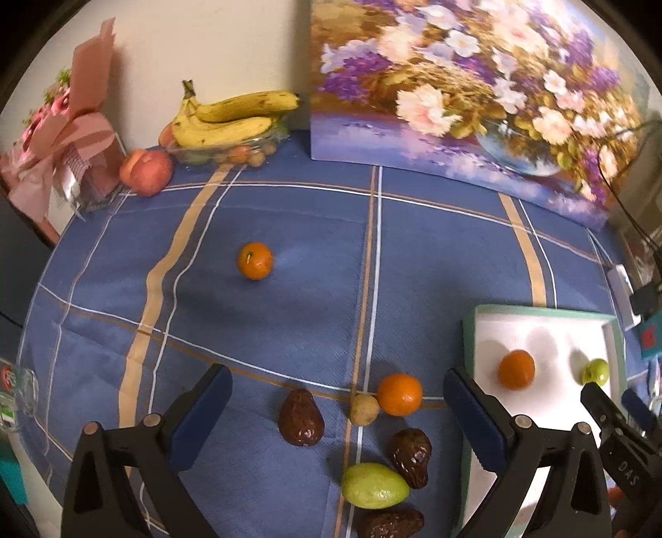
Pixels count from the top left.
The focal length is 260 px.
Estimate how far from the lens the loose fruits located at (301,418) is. 165 millimeters or so.
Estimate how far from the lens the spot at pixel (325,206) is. 282 millimeters or so.
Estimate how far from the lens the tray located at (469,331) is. 200 millimeters or so.
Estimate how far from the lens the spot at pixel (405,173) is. 320 millimeters or so.
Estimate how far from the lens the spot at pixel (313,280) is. 241 millimeters or so.
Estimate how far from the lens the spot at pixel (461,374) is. 92 millimeters or so.
